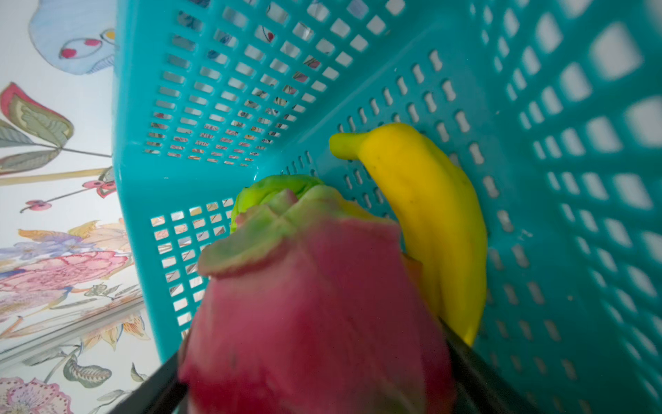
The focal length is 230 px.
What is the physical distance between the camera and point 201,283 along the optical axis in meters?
0.194

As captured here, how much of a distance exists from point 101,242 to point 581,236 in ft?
1.482

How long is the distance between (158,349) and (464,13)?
26.3 cm

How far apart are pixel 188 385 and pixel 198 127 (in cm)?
13.3

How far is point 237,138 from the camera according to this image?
169mm

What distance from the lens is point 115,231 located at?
291mm

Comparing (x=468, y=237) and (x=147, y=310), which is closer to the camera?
(x=468, y=237)

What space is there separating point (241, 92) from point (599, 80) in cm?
14.0

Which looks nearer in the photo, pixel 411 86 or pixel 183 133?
pixel 411 86

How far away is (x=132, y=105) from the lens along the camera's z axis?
11.7 cm

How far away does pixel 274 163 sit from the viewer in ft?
0.670

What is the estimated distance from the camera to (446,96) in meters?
0.110

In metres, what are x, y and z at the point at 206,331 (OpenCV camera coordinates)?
(-0.033, 0.031, 0.063)

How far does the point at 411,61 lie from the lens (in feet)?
0.378

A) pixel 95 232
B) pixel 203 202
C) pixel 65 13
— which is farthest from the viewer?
pixel 95 232

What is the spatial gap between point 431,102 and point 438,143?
0.019 meters

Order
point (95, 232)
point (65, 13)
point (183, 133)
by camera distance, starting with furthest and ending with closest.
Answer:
point (95, 232), point (183, 133), point (65, 13)

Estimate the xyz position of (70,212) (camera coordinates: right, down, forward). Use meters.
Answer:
(-0.259, 0.005, 0.221)

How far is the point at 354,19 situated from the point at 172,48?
3.20 inches

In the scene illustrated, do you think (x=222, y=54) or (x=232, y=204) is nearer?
(x=222, y=54)

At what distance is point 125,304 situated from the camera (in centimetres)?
67.7

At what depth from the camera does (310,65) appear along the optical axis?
0.409 feet

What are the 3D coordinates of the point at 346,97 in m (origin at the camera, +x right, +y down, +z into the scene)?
(0.009, -0.064, 0.143)
